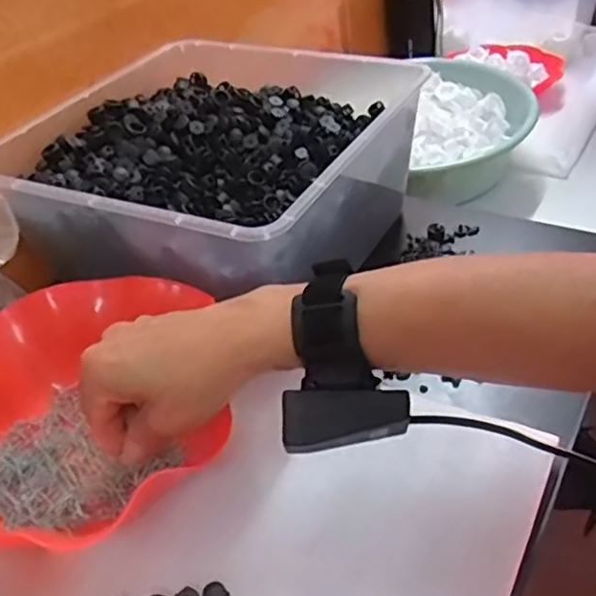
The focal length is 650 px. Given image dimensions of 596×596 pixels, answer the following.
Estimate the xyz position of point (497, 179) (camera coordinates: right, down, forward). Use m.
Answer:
(0.272, -0.160, 0.867)

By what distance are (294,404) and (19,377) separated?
243mm

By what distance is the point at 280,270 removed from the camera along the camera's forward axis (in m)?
0.46

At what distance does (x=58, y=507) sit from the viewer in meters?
0.43

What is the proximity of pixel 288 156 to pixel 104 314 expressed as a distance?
21.6cm

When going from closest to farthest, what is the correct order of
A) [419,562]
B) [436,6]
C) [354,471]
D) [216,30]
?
[419,562], [354,471], [436,6], [216,30]

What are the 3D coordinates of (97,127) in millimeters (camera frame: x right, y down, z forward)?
(-180, -154, 629)

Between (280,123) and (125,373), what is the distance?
0.34 metres

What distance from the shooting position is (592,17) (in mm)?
1252

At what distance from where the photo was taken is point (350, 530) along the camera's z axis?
39.2 cm

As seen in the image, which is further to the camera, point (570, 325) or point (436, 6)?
point (436, 6)

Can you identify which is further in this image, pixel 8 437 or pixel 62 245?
pixel 62 245

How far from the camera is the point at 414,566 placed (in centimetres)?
36.8

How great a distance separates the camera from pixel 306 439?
0.35 meters

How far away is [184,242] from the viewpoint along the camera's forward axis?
1.552 feet

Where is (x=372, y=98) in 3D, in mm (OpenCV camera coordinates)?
(76, -198, 651)

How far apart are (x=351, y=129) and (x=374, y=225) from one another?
0.10m

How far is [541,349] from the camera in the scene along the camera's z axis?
32.3 centimetres

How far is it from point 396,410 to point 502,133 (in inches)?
24.85

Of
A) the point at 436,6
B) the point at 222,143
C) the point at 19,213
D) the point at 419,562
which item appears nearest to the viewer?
the point at 419,562

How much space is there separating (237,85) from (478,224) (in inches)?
12.05

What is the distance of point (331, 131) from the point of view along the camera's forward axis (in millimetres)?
609

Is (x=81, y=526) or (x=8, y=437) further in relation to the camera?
(x=8, y=437)
